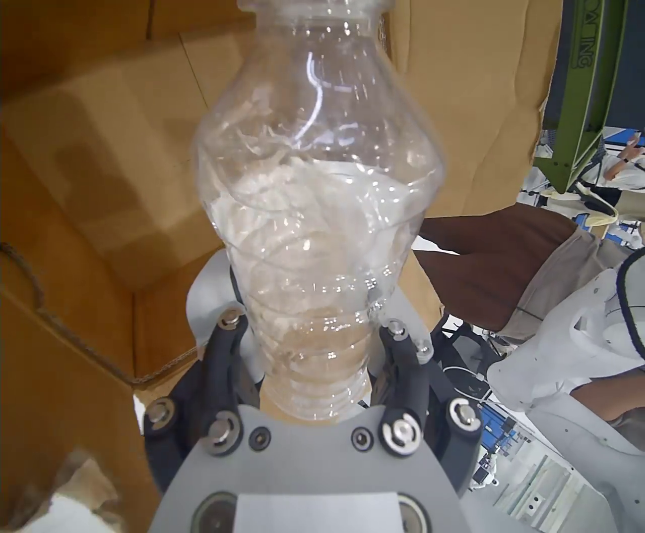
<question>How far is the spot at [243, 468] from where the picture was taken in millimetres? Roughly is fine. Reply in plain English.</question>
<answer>Close to 57 millimetres.</answer>
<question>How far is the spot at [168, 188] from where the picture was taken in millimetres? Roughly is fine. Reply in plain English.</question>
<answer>Close to 254 millimetres.</answer>
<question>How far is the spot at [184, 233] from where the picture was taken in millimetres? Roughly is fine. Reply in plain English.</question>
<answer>Close to 283 millimetres.</answer>
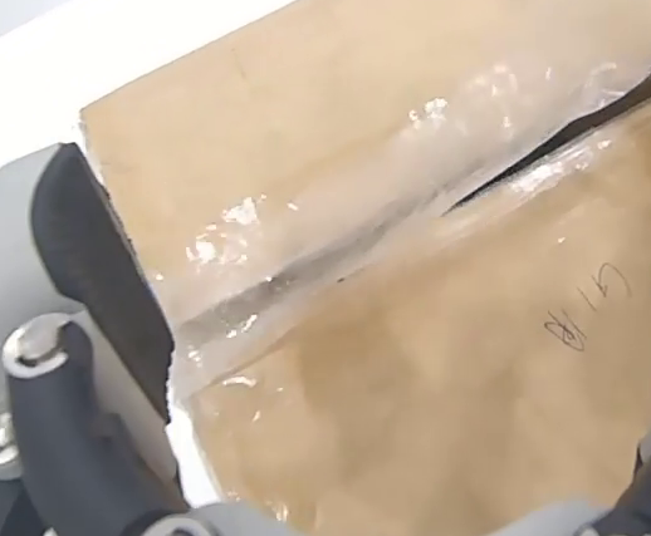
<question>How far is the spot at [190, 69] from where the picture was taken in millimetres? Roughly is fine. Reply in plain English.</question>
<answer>Close to 272 millimetres.</answer>
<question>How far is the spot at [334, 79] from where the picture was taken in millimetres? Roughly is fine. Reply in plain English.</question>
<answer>Close to 259 millimetres.</answer>
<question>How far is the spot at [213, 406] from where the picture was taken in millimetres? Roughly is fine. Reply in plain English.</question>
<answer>Close to 239 millimetres.</answer>
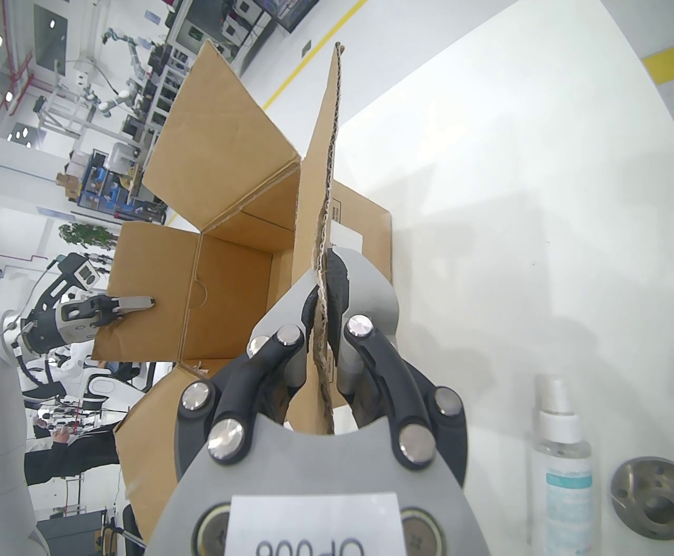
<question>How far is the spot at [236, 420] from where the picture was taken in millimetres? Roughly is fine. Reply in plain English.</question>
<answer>Close to 62 millimetres.</answer>
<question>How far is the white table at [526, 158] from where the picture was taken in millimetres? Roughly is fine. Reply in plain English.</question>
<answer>Close to 237 millimetres.</answer>
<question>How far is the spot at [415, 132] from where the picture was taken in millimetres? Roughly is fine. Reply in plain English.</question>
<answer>Close to 340 millimetres.</answer>
